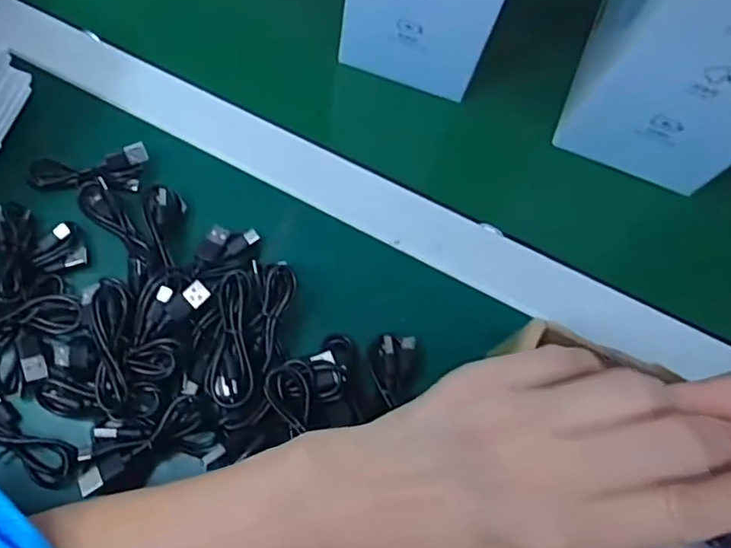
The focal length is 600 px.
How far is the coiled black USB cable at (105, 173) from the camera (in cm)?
38.8
